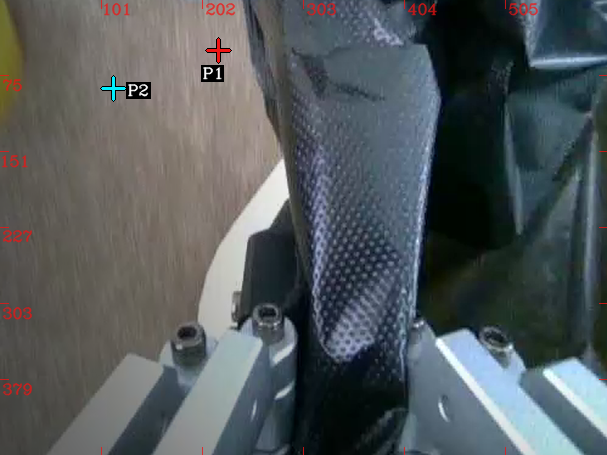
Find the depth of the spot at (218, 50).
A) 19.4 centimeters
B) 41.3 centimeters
B) 41.3 centimeters
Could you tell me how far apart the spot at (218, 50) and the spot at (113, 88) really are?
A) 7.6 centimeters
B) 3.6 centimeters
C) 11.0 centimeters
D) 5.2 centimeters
C) 11.0 centimeters
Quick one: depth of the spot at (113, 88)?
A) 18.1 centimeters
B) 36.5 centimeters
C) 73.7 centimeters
B) 36.5 centimeters
